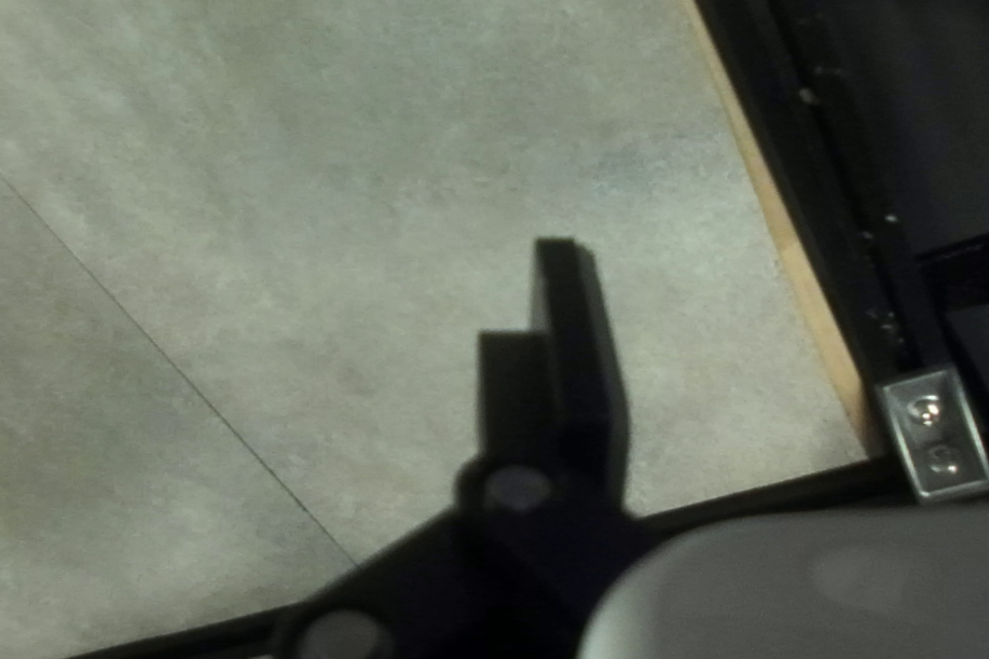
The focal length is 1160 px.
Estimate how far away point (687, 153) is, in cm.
25.7
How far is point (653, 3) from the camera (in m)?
0.23
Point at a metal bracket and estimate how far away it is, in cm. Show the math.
Pixel: (934, 433)
Edge pixels: (896, 451), (976, 425)
Span in pixels = sqrt((976 - 896)^2 + (451 - 425)^2) = 84 px
Real span: about 2.0 cm
Depth = focal length * real span / span in pixels = 1160 * 2.0 / 84 = 27.6 cm
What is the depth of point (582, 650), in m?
0.08
